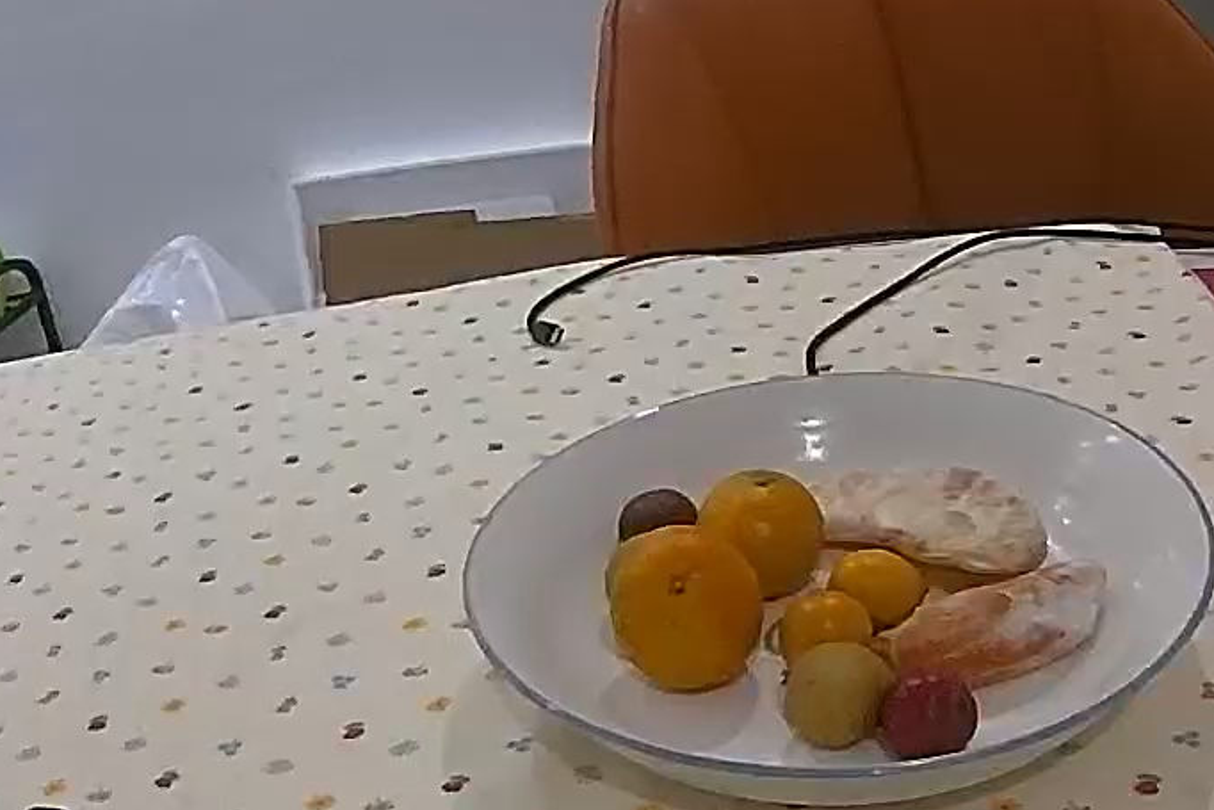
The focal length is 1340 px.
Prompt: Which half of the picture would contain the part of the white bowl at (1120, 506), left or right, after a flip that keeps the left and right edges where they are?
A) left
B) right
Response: B

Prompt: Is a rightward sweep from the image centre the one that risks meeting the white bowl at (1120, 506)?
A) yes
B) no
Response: A

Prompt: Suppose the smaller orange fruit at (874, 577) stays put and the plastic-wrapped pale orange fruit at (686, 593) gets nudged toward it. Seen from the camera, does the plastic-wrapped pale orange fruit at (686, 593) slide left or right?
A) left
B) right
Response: B

